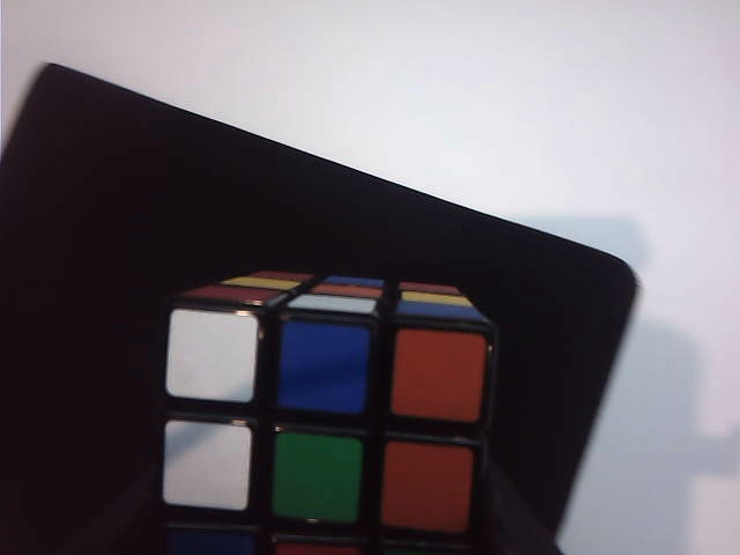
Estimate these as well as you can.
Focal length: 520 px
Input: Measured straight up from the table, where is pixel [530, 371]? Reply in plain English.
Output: It's 0.000 meters up.
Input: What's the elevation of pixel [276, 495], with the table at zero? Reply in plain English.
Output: Its height is 0.171 meters.
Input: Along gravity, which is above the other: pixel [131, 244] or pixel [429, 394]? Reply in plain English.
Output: It's pixel [429, 394].
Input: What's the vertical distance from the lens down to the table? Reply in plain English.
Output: It's 0.261 meters up.
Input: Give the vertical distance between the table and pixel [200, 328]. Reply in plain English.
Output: Its height is 0.177 meters.
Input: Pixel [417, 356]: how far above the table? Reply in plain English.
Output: Its height is 0.167 meters.
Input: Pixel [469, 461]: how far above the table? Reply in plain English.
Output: Its height is 0.159 meters.
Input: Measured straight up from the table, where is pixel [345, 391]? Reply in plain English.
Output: It's 0.170 meters up.
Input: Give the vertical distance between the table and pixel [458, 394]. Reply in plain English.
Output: Its height is 0.163 meters.
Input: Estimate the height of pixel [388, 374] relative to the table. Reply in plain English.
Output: Its height is 0.167 meters.
